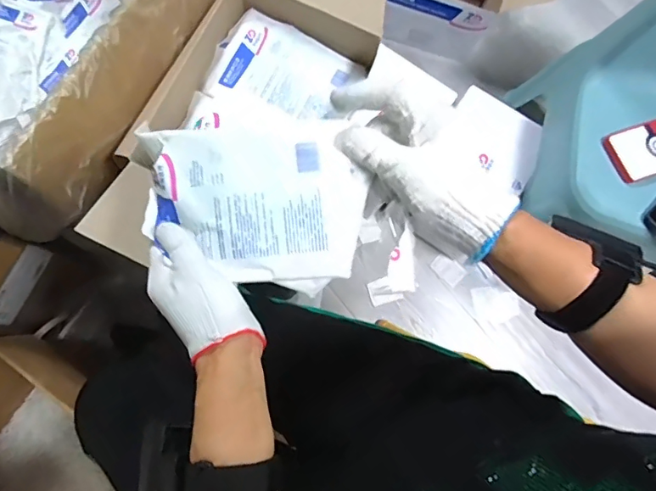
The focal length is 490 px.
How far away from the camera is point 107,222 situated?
48.3 cm

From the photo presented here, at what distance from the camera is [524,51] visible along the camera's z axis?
1322 millimetres

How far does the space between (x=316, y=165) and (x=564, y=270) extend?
0.196 m

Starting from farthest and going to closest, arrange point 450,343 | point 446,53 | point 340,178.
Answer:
point 446,53 > point 450,343 > point 340,178

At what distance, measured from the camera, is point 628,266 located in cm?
37.0

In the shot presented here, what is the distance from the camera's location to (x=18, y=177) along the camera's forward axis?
0.487 metres

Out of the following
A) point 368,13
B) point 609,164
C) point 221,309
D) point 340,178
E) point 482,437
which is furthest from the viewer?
point 609,164

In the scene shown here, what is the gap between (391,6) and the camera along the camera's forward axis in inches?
44.18

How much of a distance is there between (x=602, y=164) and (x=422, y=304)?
440mm

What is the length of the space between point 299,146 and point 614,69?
0.756m

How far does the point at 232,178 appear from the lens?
375 mm

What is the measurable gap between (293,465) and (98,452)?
22.4cm

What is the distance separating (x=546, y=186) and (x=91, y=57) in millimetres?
777

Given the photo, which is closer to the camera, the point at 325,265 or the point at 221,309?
the point at 221,309

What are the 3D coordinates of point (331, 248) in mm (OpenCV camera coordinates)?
(1, 2, 385)

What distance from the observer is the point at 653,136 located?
0.874 metres

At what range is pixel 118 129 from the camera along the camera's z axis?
0.579 m

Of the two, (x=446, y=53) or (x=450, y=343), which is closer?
(x=450, y=343)

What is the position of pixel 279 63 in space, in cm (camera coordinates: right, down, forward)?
(-6.4, -23.5, 61.7)

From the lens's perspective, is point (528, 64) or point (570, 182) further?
point (528, 64)

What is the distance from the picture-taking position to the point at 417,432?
514 millimetres

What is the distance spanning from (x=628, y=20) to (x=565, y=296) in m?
0.738

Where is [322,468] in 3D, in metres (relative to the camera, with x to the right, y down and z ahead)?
(-0.008, 0.228, 0.501)
